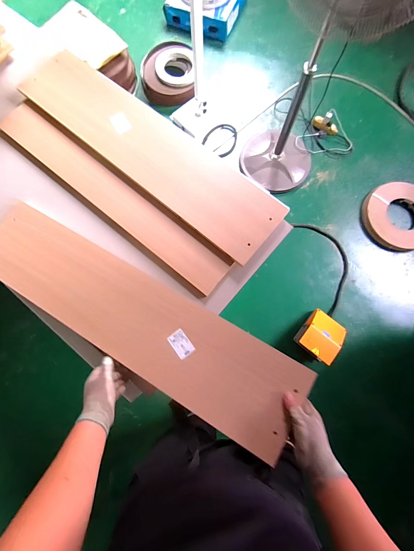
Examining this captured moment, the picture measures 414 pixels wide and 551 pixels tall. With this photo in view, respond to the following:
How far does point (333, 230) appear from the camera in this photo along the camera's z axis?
4.797ft

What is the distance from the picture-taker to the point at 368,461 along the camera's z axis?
1551 mm

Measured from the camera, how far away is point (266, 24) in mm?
1755

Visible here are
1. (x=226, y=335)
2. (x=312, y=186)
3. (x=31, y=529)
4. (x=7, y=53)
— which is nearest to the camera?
(x=31, y=529)

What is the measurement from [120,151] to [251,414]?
77.6cm

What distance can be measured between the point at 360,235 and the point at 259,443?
1.32m

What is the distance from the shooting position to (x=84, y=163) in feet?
2.50

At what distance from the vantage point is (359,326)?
1409 millimetres

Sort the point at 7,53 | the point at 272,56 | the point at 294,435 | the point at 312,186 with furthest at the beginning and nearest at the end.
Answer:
the point at 272,56, the point at 312,186, the point at 7,53, the point at 294,435

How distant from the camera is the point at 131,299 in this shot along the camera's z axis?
63.9cm

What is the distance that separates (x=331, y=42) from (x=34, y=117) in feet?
5.86

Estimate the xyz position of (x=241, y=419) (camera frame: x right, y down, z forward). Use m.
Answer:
(0.077, 0.318, 0.567)

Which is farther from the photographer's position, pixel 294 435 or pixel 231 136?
pixel 231 136

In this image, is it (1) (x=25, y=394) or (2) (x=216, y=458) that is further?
(1) (x=25, y=394)

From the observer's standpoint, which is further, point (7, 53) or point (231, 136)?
point (231, 136)

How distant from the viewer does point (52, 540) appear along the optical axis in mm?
299

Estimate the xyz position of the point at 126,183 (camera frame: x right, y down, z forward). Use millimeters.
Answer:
(-228, -261, 733)

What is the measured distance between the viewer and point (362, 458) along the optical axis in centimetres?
156.5

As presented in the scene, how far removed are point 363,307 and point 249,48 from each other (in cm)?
186.9

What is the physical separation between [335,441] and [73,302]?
5.988ft

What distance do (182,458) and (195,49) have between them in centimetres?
162.4

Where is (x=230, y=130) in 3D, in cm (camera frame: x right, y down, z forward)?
(14.5, -90.6, 160.6)

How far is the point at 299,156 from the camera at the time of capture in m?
1.54
